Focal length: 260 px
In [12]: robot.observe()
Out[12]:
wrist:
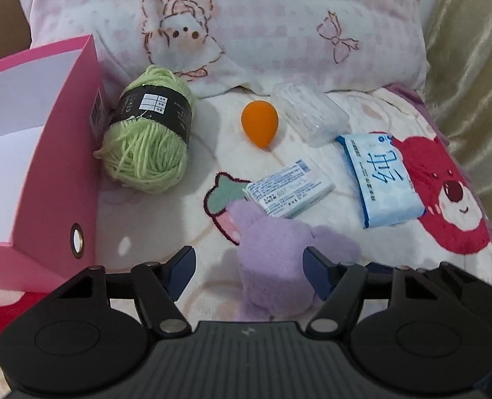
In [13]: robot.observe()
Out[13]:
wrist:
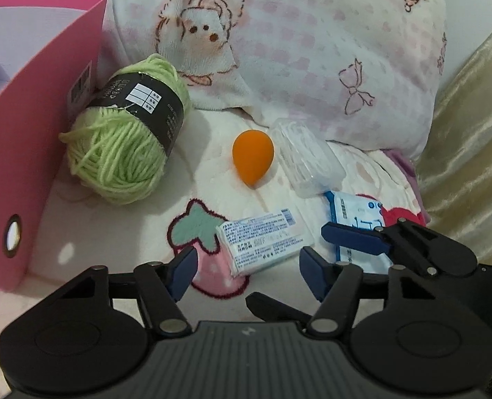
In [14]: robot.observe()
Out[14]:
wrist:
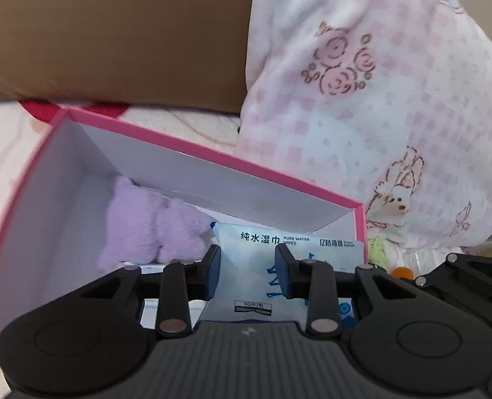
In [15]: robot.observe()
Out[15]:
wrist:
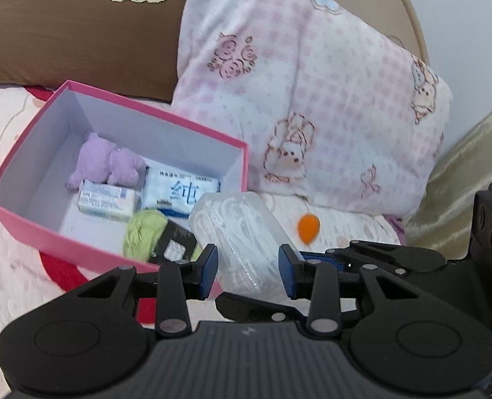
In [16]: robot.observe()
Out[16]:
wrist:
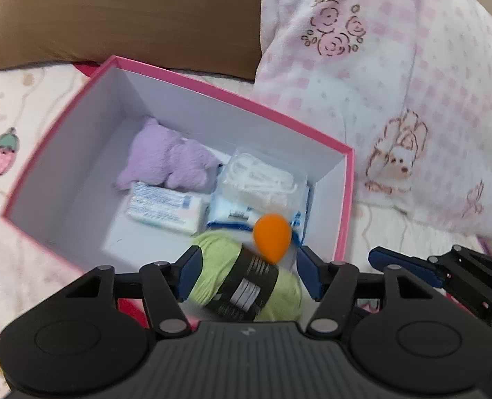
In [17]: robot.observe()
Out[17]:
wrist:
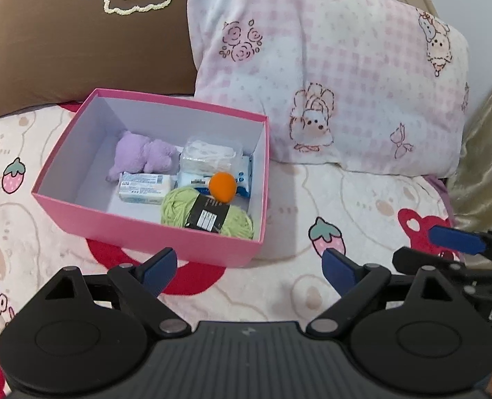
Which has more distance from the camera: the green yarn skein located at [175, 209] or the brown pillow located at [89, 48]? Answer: the brown pillow
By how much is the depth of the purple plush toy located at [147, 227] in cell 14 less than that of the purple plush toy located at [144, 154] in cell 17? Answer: 14.1 centimetres
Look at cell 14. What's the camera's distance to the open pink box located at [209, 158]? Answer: 18.4 centimetres
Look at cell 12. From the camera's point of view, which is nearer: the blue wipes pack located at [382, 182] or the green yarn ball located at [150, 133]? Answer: the green yarn ball
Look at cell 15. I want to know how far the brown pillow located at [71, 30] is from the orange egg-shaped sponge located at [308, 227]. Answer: 50.0 centimetres
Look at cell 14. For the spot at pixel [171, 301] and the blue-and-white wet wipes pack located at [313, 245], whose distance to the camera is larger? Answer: the blue-and-white wet wipes pack located at [313, 245]
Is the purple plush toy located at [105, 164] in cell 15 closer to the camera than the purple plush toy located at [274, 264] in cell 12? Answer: no
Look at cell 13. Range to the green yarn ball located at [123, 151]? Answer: 12.3 centimetres
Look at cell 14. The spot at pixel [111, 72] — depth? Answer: 21.8 centimetres
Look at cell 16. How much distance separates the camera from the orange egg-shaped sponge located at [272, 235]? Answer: 22.5 centimetres
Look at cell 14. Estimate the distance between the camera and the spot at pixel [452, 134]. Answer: 23.7 centimetres
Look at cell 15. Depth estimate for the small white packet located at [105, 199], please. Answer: 27.7 centimetres
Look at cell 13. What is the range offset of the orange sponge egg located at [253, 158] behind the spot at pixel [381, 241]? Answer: 4.0 centimetres
